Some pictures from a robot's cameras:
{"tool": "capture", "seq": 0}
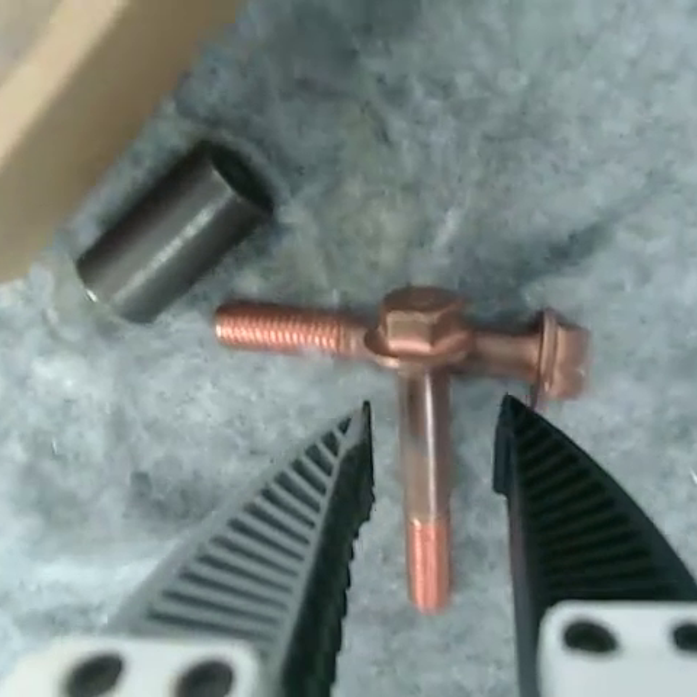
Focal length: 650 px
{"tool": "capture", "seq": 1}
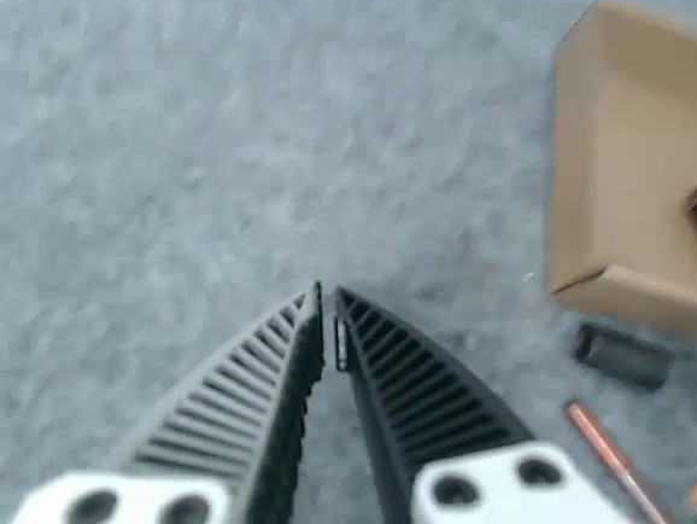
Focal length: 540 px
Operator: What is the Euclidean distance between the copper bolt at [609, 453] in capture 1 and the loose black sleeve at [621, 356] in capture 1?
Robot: roughly 36 millimeters
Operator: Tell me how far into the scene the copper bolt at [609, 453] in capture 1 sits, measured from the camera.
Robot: roughly 200 millimeters
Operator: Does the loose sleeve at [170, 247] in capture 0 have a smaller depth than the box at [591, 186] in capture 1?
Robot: yes
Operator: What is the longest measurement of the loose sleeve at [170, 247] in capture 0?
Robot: roughly 39 millimeters
